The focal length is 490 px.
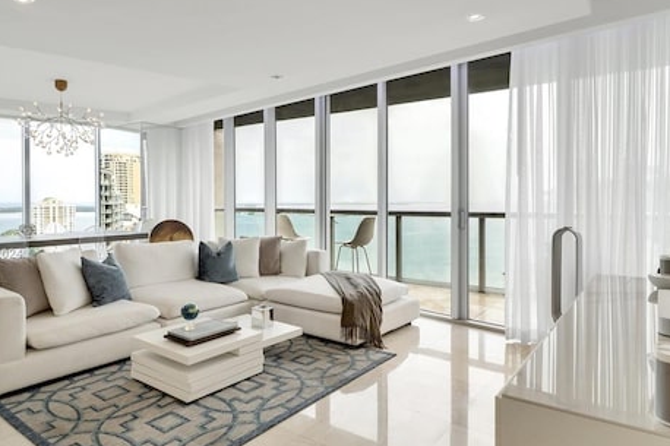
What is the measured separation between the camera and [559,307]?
381cm

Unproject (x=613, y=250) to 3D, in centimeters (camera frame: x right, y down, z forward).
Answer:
(211, 22, 388)

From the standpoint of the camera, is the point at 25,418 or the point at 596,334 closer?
the point at 596,334

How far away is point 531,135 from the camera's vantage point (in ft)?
14.0

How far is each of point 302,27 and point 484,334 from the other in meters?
3.06

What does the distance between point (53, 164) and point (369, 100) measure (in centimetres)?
519

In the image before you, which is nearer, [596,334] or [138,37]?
[596,334]

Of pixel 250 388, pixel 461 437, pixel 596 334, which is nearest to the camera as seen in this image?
pixel 596 334

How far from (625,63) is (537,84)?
61cm

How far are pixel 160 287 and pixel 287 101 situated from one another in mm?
2943

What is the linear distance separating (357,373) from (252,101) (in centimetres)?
425

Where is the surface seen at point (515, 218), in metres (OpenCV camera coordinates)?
(1.56, -0.03, 4.38)

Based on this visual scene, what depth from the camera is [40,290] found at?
3.39 metres

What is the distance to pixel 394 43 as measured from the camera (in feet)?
13.4

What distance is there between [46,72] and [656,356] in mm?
6139

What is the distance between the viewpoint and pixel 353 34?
3859 millimetres

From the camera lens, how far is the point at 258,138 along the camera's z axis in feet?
23.6

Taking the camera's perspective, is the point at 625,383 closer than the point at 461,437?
Yes

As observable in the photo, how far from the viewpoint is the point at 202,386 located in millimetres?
2855

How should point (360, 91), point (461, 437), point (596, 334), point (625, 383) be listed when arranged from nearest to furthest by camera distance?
point (625, 383) < point (596, 334) < point (461, 437) < point (360, 91)

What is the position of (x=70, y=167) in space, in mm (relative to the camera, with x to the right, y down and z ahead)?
(-4308, -902, 7784)

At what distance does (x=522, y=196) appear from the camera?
4308mm

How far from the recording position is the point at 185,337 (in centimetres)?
296
